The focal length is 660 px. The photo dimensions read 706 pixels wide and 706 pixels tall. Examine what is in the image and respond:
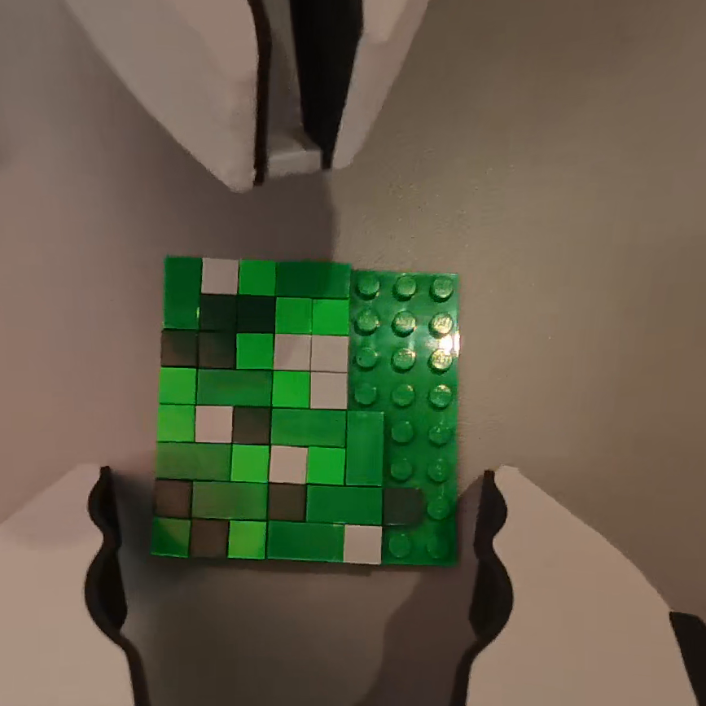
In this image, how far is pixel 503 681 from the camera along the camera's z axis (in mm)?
73

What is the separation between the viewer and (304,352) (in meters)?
0.144

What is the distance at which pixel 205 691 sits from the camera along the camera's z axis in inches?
4.92

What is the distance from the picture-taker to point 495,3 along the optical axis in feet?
0.592

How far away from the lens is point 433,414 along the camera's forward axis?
0.144m

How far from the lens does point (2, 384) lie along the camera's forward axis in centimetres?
14.2

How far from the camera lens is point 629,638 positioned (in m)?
0.082

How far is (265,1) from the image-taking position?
0.576 feet
